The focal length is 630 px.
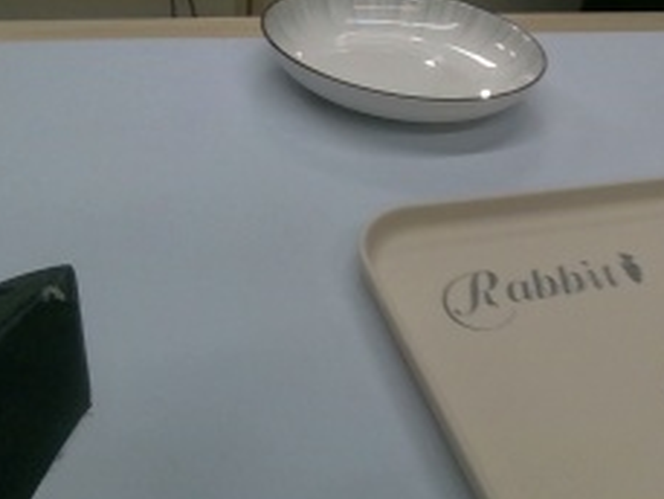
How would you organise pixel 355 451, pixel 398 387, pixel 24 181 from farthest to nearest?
1. pixel 24 181
2. pixel 398 387
3. pixel 355 451

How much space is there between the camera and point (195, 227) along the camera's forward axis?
282 millimetres

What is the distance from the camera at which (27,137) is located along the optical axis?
0.323m

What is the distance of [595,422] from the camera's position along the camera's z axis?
219 mm

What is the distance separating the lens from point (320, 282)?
263 millimetres

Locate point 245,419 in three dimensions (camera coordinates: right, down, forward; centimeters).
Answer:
(-2.9, 5.6, 20.8)

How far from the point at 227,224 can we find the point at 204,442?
114 millimetres

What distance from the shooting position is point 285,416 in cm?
21.1

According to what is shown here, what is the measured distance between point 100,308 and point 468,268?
0.152 meters

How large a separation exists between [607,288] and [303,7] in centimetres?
28.6

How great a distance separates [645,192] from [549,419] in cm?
16.3

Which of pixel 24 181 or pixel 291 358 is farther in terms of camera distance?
pixel 24 181

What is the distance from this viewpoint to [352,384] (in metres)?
0.224

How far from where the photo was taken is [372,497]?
192 mm

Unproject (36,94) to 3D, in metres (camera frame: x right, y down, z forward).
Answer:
(-0.171, -0.090, 0.358)

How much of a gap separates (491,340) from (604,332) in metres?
0.049

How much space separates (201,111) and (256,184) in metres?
0.078

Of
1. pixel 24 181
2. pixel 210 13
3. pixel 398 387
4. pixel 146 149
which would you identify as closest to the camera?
pixel 398 387

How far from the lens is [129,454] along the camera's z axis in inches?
7.64

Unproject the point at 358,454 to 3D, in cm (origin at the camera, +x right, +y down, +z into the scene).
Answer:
(0.8, 6.6, 20.3)

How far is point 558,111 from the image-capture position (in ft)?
1.348

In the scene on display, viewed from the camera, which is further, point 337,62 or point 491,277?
point 337,62
